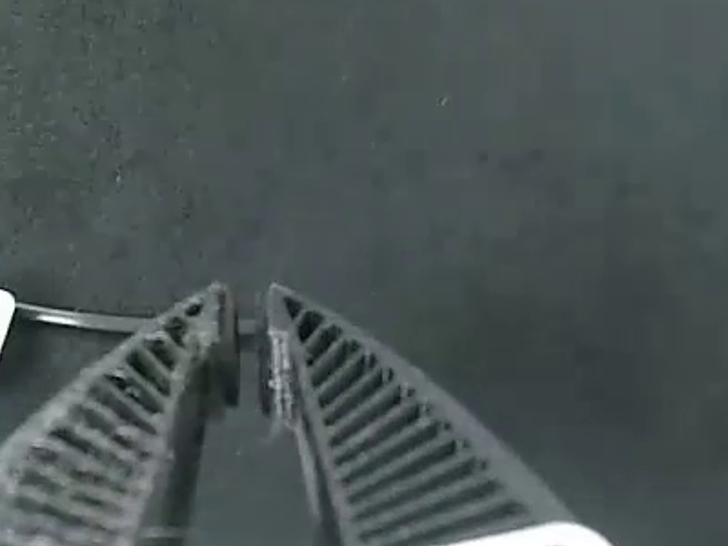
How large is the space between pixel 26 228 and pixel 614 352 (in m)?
0.180

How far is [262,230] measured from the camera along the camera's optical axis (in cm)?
24.9

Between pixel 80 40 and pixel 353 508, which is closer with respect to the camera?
pixel 353 508

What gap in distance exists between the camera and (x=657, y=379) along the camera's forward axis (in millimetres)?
266

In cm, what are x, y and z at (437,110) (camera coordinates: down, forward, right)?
(-5.5, 27.7, 2.5)

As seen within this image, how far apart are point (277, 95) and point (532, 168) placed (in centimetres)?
8.8

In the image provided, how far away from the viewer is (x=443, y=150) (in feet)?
0.895

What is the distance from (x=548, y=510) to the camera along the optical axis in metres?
0.090

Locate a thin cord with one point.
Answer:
(93, 317)

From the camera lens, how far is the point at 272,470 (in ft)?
0.749

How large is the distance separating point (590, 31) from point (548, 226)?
0.082m

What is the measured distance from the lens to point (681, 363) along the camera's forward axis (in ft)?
0.884

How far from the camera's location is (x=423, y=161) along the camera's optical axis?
0.270 m

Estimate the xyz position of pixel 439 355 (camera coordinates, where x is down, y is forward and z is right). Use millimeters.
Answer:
(24, 251, 22)

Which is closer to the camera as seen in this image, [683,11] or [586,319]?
[586,319]

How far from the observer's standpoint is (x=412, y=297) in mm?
254

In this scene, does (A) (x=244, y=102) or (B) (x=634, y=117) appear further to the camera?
(B) (x=634, y=117)

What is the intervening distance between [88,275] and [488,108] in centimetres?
14.3
